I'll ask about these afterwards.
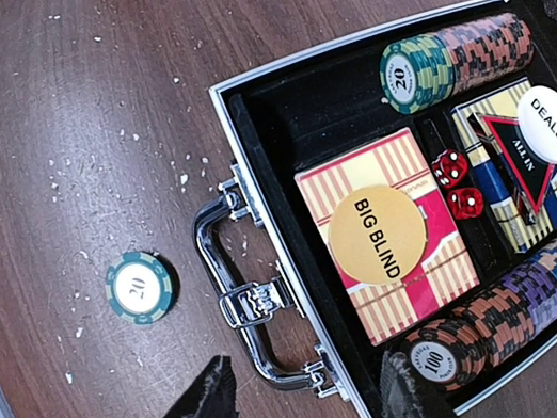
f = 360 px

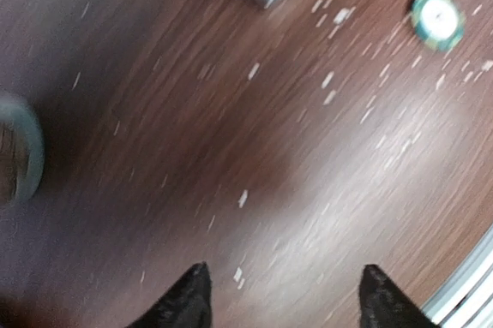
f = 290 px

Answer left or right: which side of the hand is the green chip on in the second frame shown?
Right.
